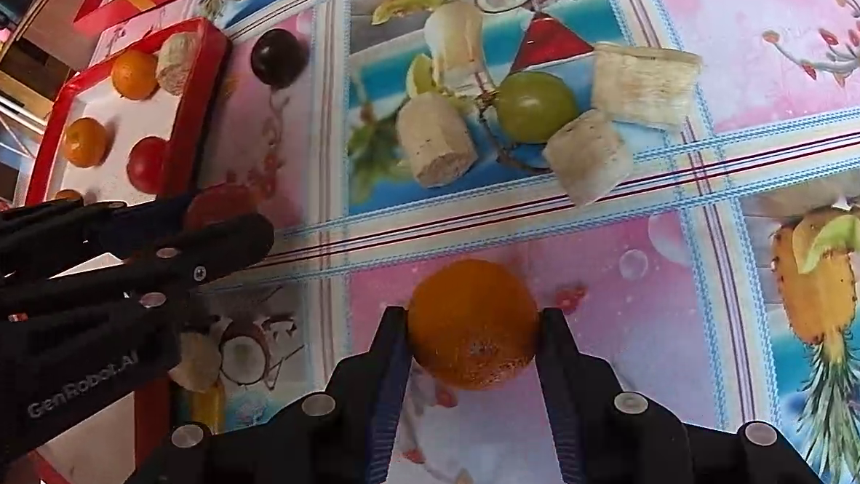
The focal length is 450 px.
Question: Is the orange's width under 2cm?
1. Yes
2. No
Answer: 2. No

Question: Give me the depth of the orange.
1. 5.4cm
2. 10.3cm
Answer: 2. 10.3cm

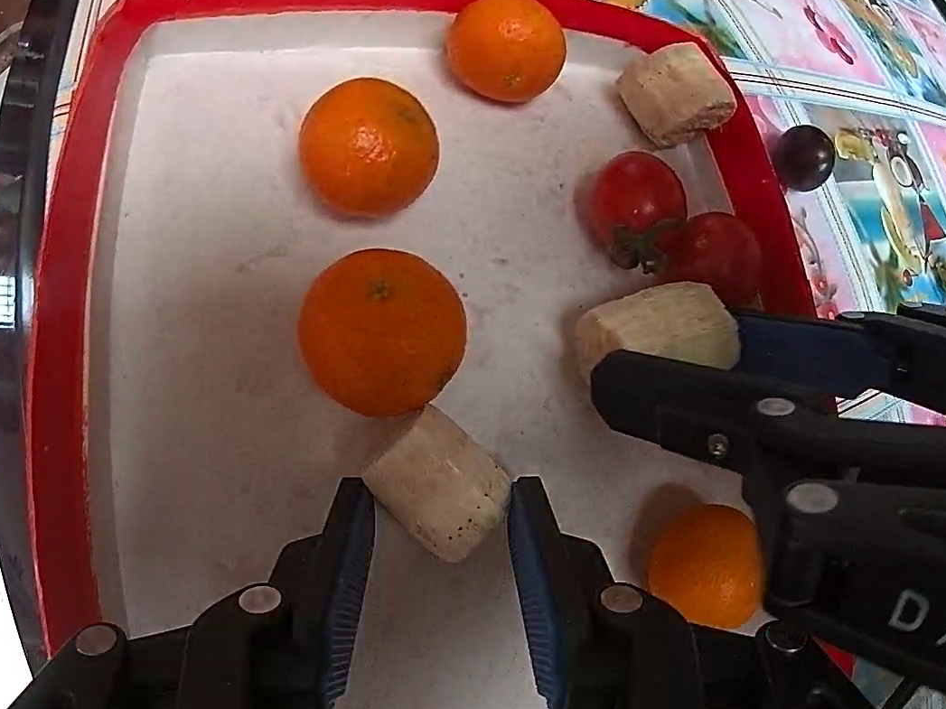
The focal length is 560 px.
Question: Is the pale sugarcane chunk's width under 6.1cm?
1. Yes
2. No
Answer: 1. Yes

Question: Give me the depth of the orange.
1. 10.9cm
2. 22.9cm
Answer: 1. 10.9cm

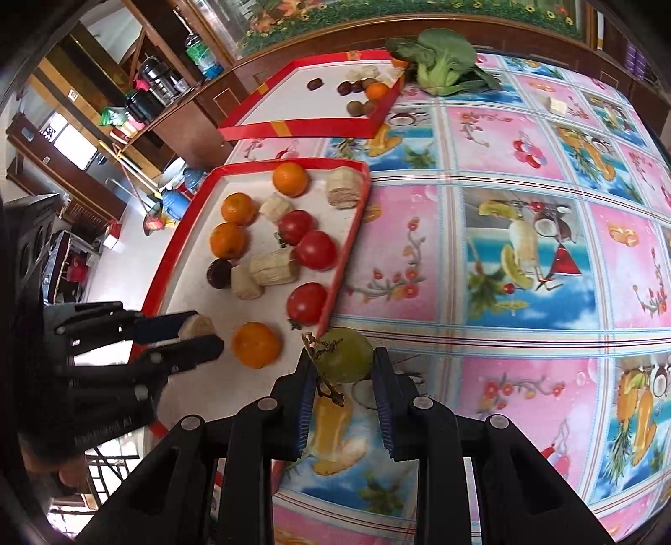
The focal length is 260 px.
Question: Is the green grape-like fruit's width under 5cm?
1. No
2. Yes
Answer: 2. Yes

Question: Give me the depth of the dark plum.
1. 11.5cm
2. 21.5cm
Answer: 2. 21.5cm

